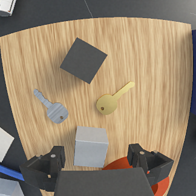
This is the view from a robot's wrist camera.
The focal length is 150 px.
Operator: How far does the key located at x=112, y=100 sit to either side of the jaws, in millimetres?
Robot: right: 16
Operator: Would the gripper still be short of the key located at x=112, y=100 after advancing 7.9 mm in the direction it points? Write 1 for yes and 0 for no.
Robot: 1
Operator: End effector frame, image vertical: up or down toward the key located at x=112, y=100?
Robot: up
